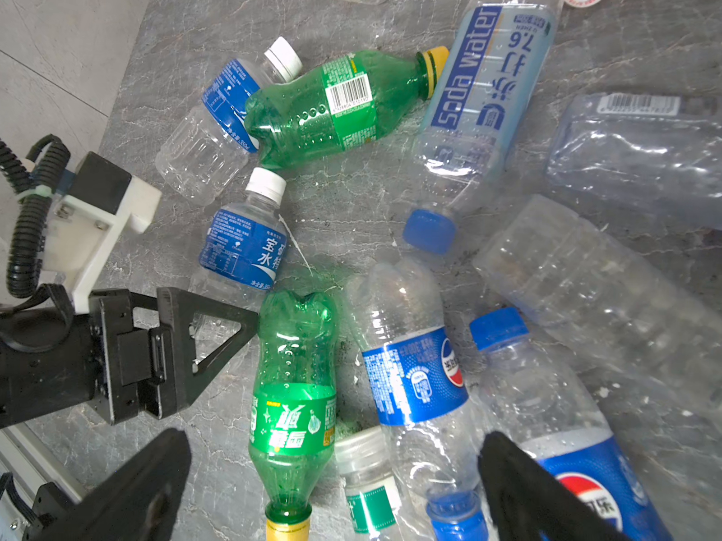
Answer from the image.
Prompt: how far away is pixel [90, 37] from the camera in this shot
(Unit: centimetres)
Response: Its depth is about 43.5 centimetres.

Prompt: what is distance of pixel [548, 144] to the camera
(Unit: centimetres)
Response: Looks like 22.8 centimetres.

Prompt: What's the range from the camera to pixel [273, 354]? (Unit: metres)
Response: 0.207 metres, roughly.

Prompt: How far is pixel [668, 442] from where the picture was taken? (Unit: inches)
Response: 7.2 inches, roughly.

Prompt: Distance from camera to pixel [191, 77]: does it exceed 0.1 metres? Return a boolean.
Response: true

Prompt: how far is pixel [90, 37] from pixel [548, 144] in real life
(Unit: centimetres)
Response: The distance is about 64.2 centimetres.

